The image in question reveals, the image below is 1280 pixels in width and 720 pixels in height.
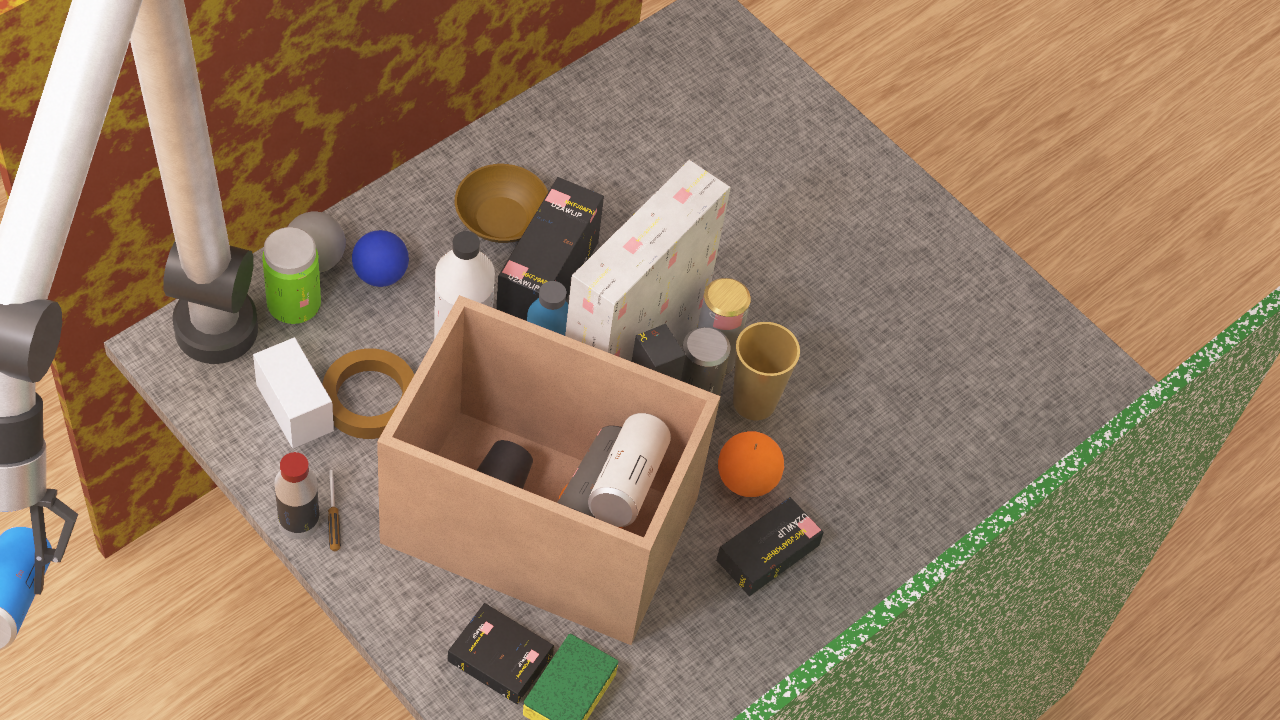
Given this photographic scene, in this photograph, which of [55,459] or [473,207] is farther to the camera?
[55,459]

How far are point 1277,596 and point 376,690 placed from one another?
1.364m

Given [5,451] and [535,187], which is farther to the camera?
[535,187]

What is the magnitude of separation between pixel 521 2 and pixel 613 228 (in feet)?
1.311

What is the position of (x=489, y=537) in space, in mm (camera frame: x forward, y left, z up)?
(2275, 158, -186)

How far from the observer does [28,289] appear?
185.4 cm

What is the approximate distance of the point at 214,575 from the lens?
3.151m

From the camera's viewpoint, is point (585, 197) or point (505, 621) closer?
point (505, 621)

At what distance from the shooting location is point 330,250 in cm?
252.8

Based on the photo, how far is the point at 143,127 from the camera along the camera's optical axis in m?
2.494

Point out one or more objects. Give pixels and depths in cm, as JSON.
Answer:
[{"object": "box", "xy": [651, 266], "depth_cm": 229.3}]

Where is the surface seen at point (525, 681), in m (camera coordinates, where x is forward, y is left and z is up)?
(2.284, 0.121, -0.339)

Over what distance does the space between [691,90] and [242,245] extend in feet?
2.020

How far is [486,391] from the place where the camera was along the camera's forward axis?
242.4cm

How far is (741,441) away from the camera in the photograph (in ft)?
7.950

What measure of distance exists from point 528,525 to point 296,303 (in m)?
0.455

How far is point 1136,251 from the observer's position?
3625mm

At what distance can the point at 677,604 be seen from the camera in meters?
2.379
